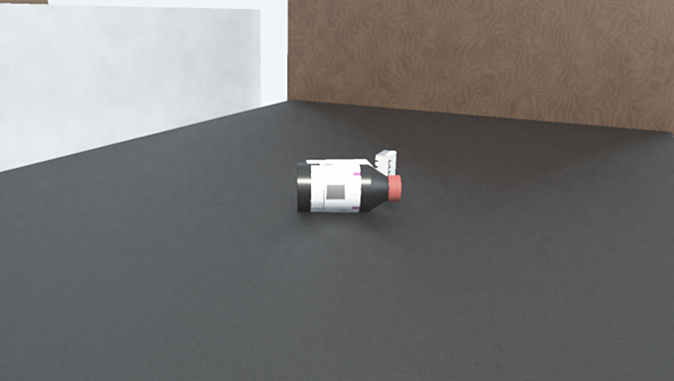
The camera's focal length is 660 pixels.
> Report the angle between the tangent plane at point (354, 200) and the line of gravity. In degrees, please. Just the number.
15
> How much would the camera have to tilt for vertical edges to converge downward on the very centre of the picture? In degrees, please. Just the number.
75
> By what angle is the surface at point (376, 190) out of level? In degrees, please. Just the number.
84
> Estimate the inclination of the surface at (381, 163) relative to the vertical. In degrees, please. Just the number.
0
